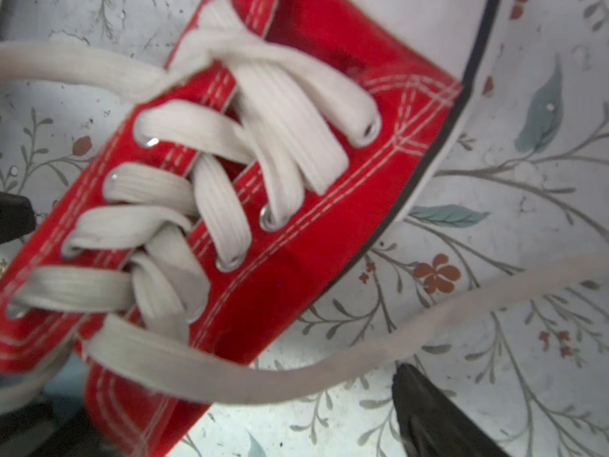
What is the separation between the fingertips and the shoe at pixel (228,203)?
A. 9.8 cm
B. 16.6 cm
C. 5.7 cm
D. 28.1 cm
C. 5.7 cm
